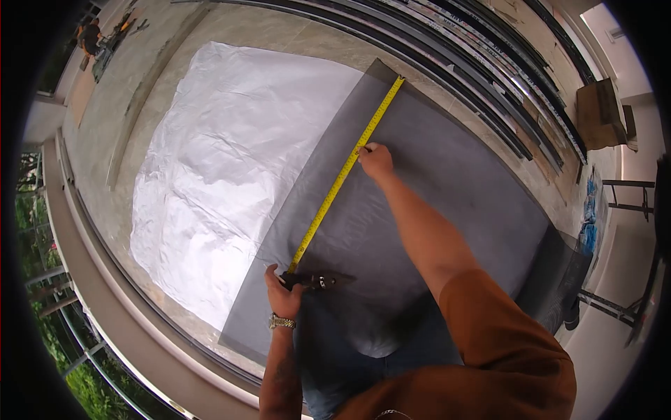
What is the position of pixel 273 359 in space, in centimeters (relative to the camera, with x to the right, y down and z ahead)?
(-15.7, 33.3, 36.7)

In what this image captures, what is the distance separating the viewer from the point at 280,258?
0.649 metres

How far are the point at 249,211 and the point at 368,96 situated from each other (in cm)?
50.7

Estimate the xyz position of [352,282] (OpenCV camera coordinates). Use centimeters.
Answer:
(2.6, 23.2, 64.6)

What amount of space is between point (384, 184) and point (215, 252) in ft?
1.914

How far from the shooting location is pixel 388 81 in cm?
61.6

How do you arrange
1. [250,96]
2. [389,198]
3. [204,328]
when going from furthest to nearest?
[204,328], [250,96], [389,198]

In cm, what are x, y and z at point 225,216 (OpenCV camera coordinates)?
(-38.4, 2.7, 61.7)

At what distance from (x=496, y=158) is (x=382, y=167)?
20.08 inches

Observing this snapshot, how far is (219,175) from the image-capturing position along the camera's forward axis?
604mm

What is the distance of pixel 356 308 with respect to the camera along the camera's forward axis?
65.4 centimetres

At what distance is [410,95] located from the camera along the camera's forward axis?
61.2cm

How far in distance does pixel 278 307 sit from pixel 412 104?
0.706 metres

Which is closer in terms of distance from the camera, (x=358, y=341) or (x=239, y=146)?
(x=239, y=146)

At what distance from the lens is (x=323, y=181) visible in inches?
24.07

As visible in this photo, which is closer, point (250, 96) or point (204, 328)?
point (250, 96)

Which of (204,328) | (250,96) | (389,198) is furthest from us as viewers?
(204,328)

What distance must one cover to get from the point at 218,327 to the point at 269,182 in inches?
24.50

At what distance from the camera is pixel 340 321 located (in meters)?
0.616

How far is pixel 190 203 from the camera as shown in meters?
0.608

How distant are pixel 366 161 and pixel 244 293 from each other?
22.72 inches

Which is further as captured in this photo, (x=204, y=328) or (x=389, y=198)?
(x=204, y=328)

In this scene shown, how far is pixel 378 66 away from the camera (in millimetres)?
589
